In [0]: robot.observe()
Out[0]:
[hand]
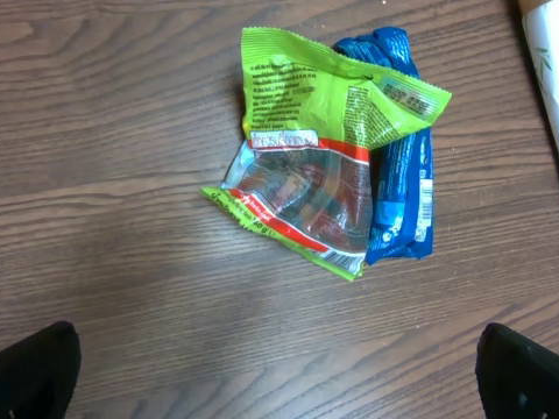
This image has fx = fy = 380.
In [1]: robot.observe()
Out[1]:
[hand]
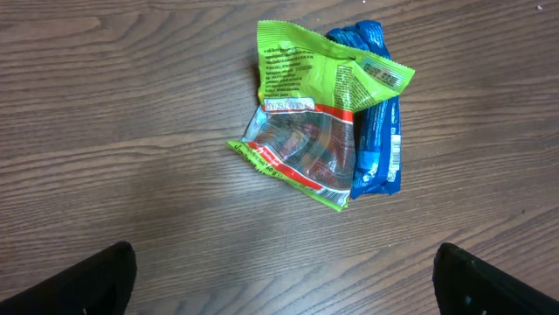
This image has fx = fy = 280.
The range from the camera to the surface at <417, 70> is 33 cm.
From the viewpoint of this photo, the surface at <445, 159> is 33 cm away.
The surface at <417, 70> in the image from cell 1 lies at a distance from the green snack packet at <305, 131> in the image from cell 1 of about 16 cm.
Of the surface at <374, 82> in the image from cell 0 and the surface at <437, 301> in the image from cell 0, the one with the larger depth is the surface at <437, 301> in the image from cell 0.
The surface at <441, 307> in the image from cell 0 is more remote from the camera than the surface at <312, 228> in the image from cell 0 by 6 cm.
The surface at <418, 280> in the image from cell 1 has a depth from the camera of 32 cm.
